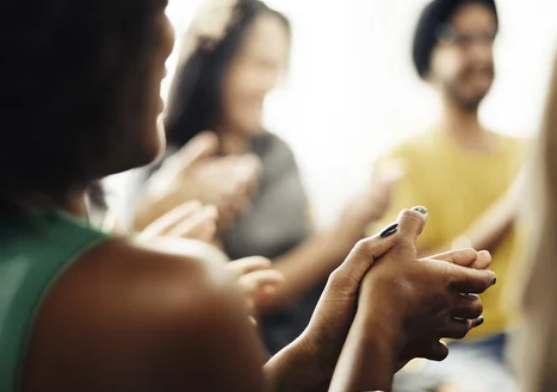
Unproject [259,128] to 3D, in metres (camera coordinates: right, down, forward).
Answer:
(-0.04, -0.14, 1.54)

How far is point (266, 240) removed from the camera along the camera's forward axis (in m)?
1.35

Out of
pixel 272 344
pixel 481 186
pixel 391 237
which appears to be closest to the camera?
pixel 391 237

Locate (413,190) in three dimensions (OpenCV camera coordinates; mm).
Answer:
(231, -10, 1311)

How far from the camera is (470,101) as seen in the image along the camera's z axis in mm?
1492

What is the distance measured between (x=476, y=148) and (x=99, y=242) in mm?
1017

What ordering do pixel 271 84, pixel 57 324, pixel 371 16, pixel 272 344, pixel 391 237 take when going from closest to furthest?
pixel 57 324 < pixel 391 237 < pixel 272 344 < pixel 271 84 < pixel 371 16

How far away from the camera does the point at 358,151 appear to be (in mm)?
1999

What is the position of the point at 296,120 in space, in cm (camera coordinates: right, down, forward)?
(4, -18, 189)

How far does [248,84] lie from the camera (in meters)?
1.50

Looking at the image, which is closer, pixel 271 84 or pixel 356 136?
pixel 271 84

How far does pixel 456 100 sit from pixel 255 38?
41cm

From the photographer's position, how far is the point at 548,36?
1.47 meters

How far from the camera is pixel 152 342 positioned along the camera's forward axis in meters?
0.42

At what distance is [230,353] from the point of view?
1.42 feet

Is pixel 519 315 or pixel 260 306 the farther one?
pixel 260 306

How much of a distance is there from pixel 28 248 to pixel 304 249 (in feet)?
2.41

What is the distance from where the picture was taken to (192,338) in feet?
1.38

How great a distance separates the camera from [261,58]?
1.52 m

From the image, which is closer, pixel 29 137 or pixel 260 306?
pixel 29 137

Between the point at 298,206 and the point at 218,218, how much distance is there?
0.40 metres

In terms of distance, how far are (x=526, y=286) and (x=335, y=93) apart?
5.15ft

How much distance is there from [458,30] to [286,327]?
73 centimetres
